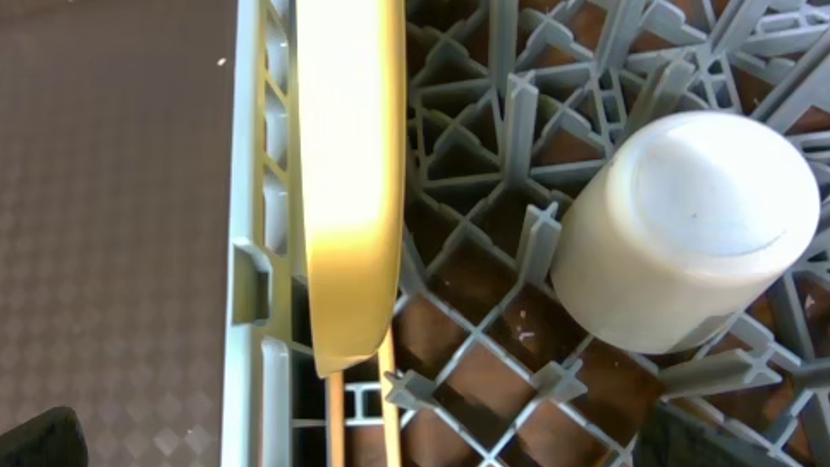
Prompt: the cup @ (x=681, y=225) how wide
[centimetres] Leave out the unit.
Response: 6.0

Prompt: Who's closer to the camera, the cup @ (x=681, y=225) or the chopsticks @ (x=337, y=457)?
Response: cup

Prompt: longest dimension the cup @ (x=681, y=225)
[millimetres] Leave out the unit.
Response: 99

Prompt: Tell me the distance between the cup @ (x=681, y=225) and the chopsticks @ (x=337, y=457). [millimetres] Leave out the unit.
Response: 171

